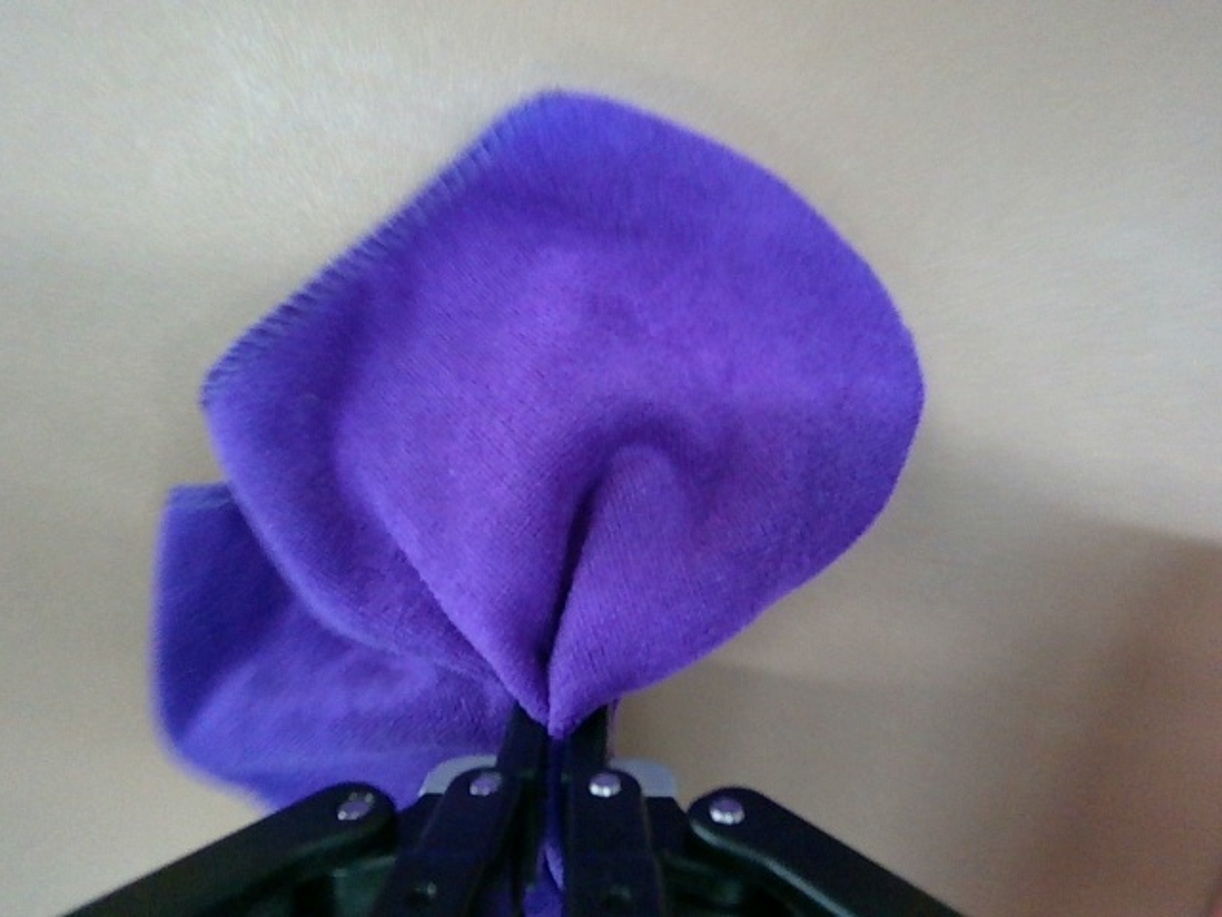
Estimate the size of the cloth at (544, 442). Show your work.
Physical size ≈ 20.3 cm
Edge pixels: (180, 750), (815, 214)
Size in the image = √((815 - 180)² + (750 - 214)²) = 831 px
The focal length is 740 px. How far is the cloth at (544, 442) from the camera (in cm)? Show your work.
Distance from the camera = focal length × physical size / size in the image = 740 × 20.3 / 831 = 18.1 cm
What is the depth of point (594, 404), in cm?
16.8
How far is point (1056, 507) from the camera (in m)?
0.195
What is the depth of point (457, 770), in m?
0.127
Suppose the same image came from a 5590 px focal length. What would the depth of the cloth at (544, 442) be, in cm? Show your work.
Distance from the camera = focal length × physical size / size in the image = 5590 × 20.3 / 831 = 136.6 cm
